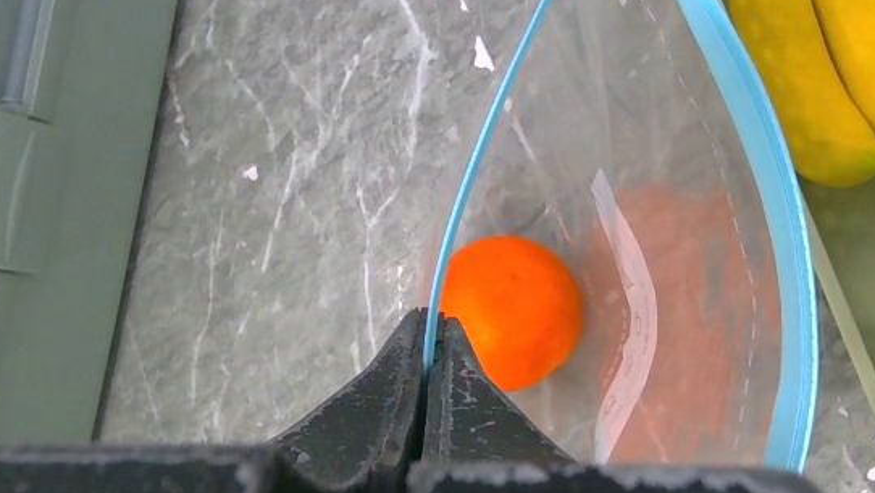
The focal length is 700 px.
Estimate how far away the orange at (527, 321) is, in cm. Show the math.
Physical span ≈ 7.2 cm
Edges: (472, 243), (558, 366)
Span in pixels = √((558 - 472)² + (366 - 243)²) = 150 px
Depth = focal length · physical span / span in pixels = 700 · 7.2 / 150 = 33.6 cm
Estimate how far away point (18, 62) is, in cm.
40.5
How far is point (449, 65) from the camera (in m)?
0.426
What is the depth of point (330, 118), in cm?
45.5
